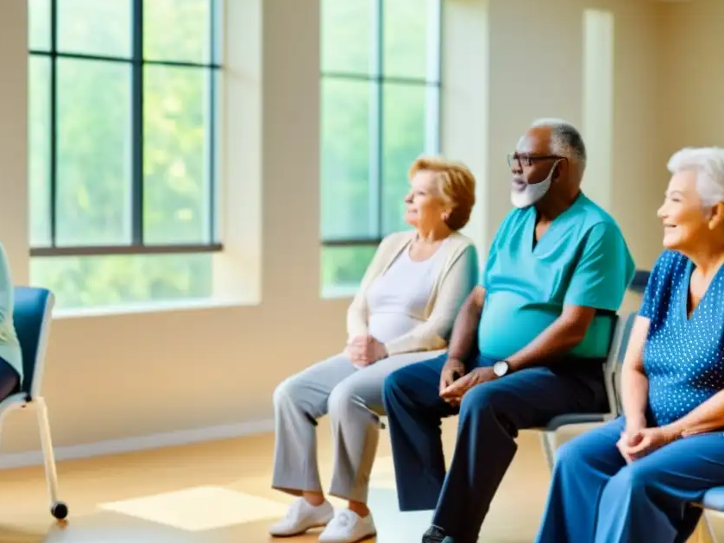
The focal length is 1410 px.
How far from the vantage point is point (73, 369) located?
6041mm

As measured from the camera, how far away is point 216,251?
690 cm

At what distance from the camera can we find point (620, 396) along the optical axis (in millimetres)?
4157

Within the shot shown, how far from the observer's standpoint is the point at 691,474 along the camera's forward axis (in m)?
3.21

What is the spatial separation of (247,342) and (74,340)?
0.98 meters

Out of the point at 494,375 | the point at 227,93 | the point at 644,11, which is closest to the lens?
the point at 494,375

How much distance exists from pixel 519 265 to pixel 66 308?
107 inches

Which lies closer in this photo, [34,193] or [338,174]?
[34,193]

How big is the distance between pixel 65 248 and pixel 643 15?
13.8ft

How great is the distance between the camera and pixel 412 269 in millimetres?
4767

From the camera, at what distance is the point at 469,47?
783 cm

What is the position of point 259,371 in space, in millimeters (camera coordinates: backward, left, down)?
(-6813, 496, 484)

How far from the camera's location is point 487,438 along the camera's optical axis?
3993 millimetres

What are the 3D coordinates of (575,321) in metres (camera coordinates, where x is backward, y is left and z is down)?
(-4.12, -0.62, 0.15)

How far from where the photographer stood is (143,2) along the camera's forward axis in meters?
6.50

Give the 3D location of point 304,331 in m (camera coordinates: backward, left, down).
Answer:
(-6.98, 0.29, 0.30)

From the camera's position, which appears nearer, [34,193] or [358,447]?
[358,447]

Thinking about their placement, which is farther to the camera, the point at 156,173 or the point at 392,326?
the point at 156,173

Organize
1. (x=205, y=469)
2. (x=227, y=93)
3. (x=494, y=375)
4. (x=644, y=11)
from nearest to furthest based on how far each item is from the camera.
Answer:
(x=494, y=375) < (x=205, y=469) < (x=227, y=93) < (x=644, y=11)

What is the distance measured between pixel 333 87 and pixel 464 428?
368 cm

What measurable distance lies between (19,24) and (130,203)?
1.11 meters

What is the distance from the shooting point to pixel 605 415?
13.8 feet

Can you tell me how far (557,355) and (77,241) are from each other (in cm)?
293
